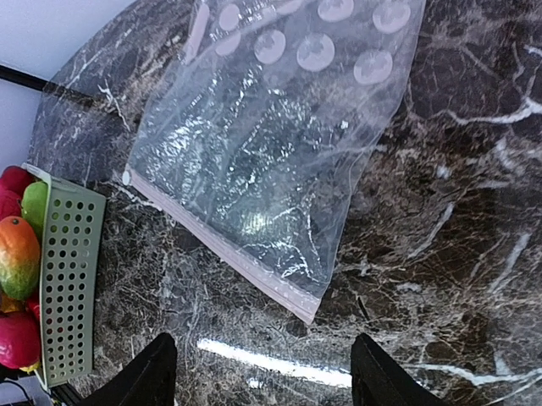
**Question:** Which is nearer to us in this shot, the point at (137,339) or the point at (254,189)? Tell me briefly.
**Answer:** Should be the point at (254,189).

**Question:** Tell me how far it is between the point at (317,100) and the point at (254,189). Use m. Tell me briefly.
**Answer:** approx 0.082 metres

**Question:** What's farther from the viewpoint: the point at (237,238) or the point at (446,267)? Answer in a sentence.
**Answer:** The point at (237,238) is the more distant one.

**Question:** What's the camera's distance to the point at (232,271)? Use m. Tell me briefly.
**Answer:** 0.221 metres or so.

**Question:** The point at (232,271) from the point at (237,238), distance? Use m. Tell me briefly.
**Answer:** Straight line: 0.027 metres.

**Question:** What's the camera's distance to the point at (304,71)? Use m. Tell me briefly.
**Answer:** About 0.203 metres from the camera.

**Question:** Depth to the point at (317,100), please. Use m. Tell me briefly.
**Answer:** Close to 0.199 metres.

